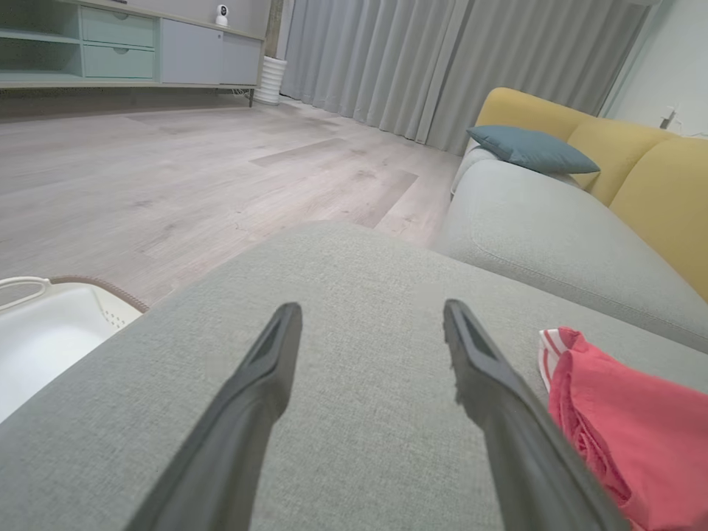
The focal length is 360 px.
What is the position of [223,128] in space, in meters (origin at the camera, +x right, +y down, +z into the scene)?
(-0.770, -0.813, 2.198)

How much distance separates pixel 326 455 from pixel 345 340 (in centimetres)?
10.0

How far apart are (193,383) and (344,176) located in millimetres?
1838

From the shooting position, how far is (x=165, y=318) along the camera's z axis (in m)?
0.29

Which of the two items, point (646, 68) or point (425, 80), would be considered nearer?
point (646, 68)

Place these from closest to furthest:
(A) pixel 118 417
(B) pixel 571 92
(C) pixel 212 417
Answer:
(C) pixel 212 417 → (A) pixel 118 417 → (B) pixel 571 92

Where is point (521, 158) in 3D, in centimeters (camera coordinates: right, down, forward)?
(73.0, -47.0, 155.5)

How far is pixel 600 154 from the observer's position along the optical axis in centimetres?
173.8

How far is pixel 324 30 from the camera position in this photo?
358.9 centimetres

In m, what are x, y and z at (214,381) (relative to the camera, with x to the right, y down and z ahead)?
(-0.091, 0.077, 0.238)

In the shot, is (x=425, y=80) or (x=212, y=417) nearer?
(x=212, y=417)

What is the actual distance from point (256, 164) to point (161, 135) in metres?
0.49

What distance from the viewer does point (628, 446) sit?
20.6 cm

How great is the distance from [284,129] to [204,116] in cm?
51.6

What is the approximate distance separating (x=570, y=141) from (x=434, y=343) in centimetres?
267.6

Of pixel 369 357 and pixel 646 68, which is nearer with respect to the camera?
pixel 369 357

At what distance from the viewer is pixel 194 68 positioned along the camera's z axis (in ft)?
7.33

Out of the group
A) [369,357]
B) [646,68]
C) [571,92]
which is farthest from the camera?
[571,92]

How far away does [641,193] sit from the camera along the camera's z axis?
49.28 inches

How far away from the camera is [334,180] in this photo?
6.120ft

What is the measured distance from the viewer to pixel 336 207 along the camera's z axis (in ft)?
5.09

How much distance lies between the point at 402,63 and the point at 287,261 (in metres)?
3.68

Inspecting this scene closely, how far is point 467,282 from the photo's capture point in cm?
43.7
